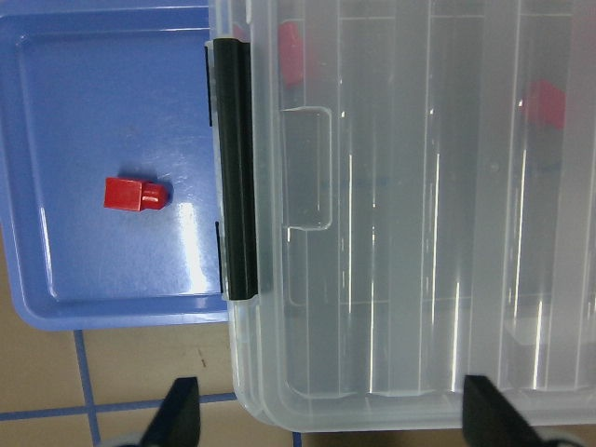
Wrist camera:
the point at x=256, y=207 further from lens than the point at x=73, y=197
no
the point at x=243, y=231 further from lens than the point at x=59, y=343
no
Please report the distance between the lens and the point at x=107, y=328.
46.6 centimetres
Less than 30 centimetres from the camera: is that where the point at x=69, y=342 is?
no
Find the depth of the point at x=202, y=182.
46.7 centimetres
